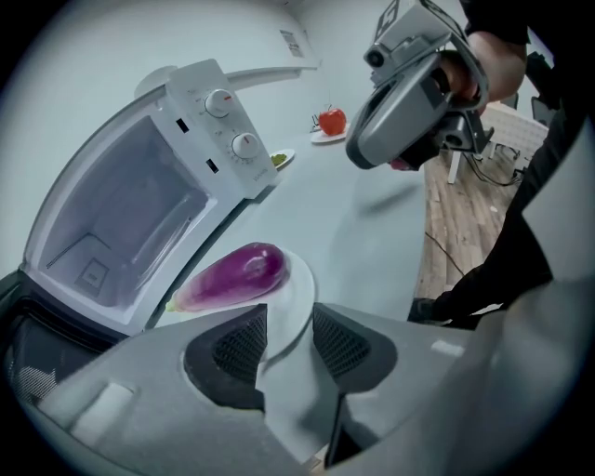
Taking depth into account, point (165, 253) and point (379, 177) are thirty-seven centimetres apart.
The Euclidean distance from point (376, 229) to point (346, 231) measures three centimetres.
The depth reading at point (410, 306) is nine centimetres.
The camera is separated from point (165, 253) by nineteen centimetres.
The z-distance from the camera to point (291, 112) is one hundred seventy-two centimetres.
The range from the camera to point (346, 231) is fifteen centimetres.
